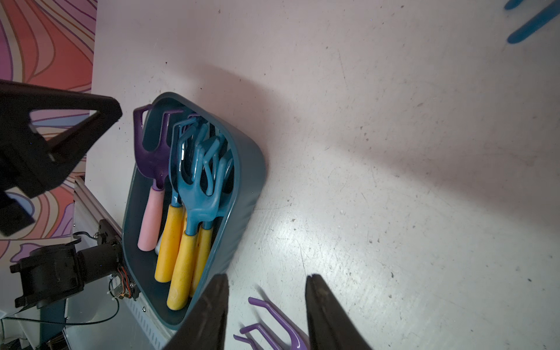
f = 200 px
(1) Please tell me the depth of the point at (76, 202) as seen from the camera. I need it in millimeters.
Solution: 563 millimeters.
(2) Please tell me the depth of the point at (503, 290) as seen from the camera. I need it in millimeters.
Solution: 135 millimeters.
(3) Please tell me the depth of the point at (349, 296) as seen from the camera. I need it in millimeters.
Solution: 188 millimeters.
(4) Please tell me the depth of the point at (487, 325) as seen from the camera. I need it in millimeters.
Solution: 140 millimeters.
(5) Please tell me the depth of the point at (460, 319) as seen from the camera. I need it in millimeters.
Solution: 147 millimeters.
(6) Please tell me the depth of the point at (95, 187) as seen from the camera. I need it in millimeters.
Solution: 484 millimeters.
